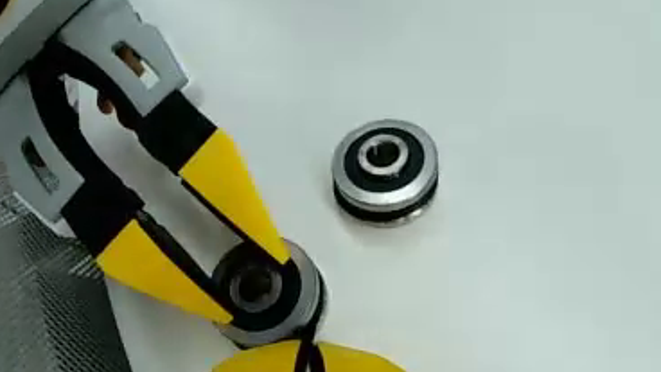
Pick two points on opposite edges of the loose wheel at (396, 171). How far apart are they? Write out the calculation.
Physical size ≈ 4.0 cm
Endpoints: (333, 171), (437, 171)
Size in pixels = 437 - 333 = 104 px
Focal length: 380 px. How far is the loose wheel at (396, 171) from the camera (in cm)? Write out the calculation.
Distance from the camera = focal length * physical size / size in pixels = 380 * 4.0 / 104 = 14.6 cm
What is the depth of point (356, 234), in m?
0.147
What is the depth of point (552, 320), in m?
0.103
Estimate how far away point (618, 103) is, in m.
0.146
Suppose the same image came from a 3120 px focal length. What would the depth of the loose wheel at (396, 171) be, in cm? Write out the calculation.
Distance from the camera = focal length * physical size / size in pixels = 3120 * 4.0 / 104 = 120.0 cm
